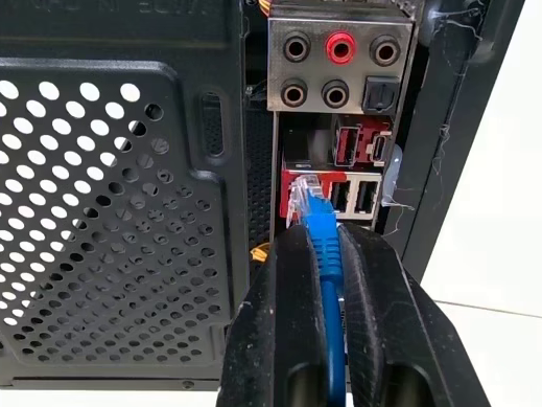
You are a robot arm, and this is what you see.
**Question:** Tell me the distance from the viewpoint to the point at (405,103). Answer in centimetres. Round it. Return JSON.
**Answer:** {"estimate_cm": 12}

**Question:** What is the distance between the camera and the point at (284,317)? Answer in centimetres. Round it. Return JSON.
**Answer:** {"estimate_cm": 6}

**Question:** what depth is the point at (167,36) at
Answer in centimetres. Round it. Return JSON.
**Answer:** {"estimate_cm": 10}

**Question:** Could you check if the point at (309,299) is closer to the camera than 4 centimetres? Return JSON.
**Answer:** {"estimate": false}

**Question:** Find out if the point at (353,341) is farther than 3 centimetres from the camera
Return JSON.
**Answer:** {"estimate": true}

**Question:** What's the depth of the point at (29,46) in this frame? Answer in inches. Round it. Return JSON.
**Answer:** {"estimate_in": 4}

